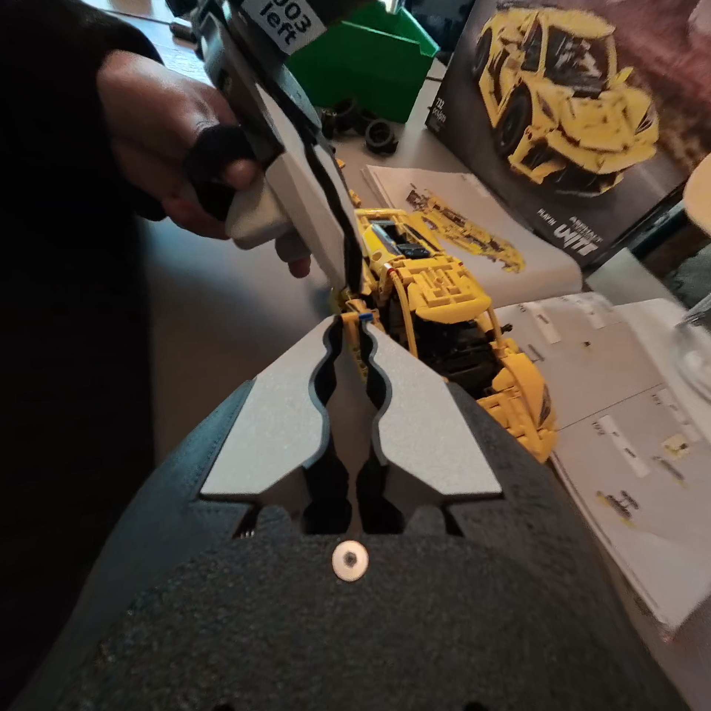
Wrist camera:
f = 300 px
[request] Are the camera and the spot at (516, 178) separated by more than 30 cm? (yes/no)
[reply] Yes.
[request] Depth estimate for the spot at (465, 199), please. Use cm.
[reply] 42.9 cm or so.
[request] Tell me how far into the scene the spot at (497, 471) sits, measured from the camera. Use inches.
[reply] The camera is 2.7 in from the spot at (497, 471).
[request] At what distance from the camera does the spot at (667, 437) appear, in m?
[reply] That's 0.282 m.
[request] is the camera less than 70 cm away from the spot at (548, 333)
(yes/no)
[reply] Yes.
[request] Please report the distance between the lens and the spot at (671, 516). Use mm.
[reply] The camera is 240 mm from the spot at (671, 516).
